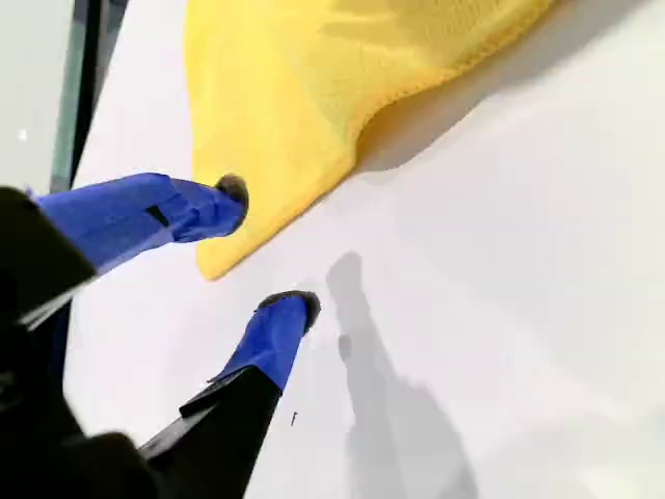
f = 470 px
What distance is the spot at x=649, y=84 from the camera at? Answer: 10.5 centimetres
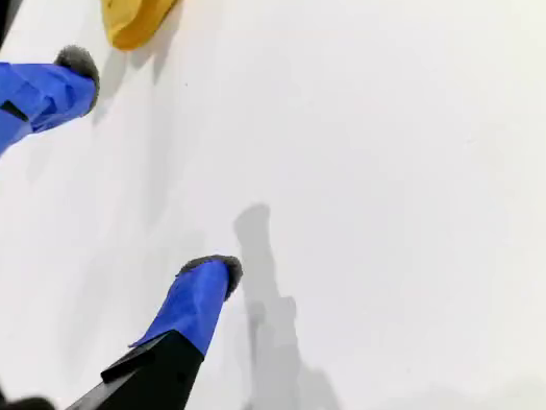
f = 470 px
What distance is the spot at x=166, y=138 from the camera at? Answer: 24.8 centimetres
